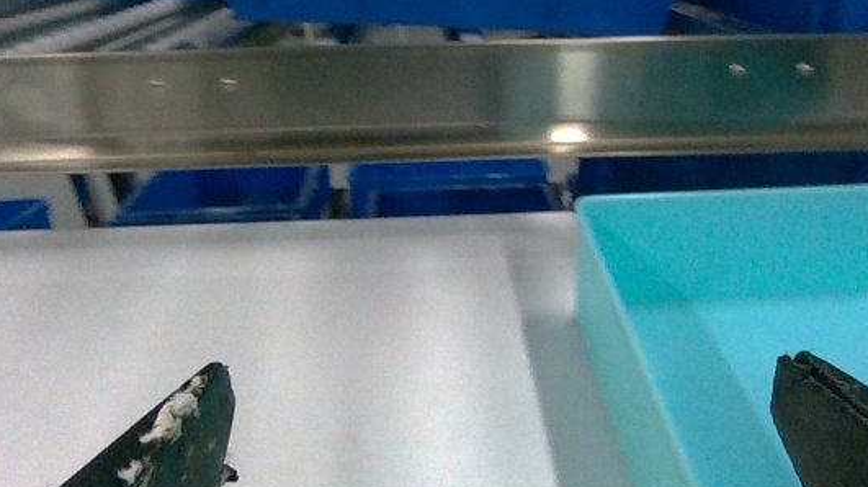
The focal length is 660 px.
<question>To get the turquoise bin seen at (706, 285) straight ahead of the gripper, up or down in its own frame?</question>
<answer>down</answer>
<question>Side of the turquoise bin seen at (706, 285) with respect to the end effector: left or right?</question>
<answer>right</answer>
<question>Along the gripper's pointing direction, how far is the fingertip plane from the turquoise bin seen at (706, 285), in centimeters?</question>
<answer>33.6</answer>
